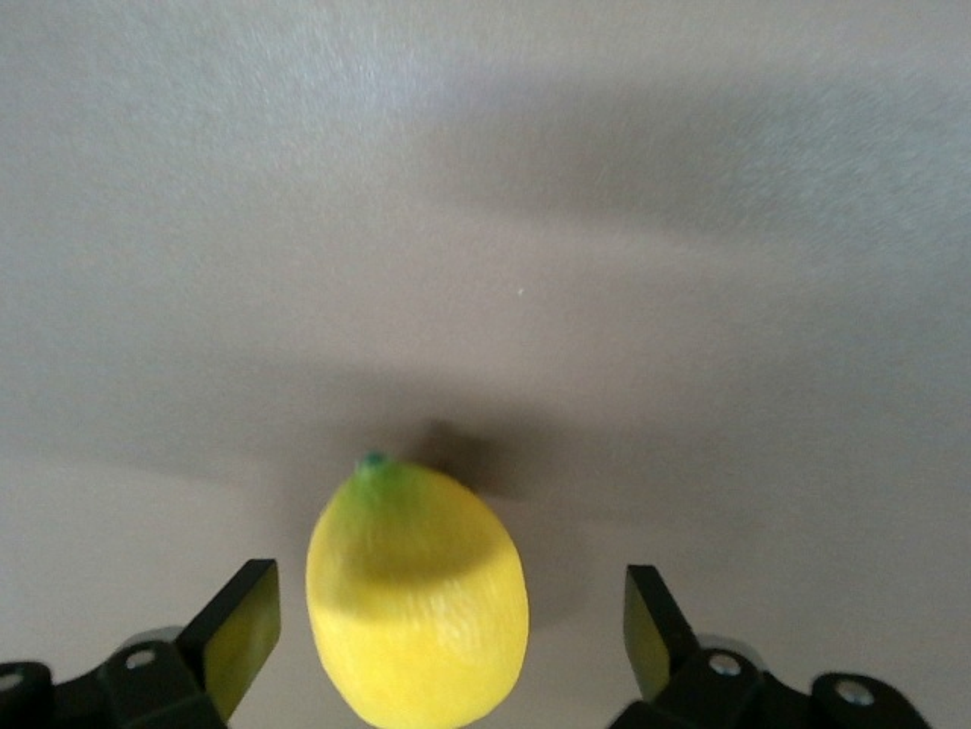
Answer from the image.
Give me the depth of the lemon. I need it in centimeters. Answer: 13.4 centimeters
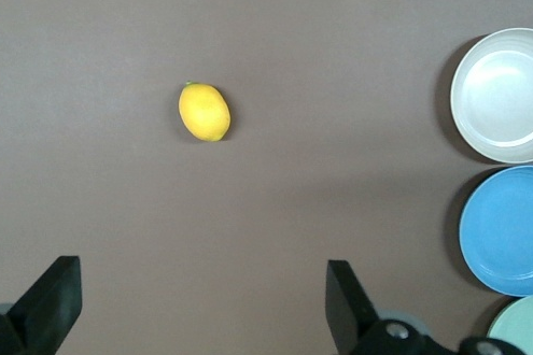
Give me the depth of the lemon. I need it in centimeters. Answer: 55.8 centimeters
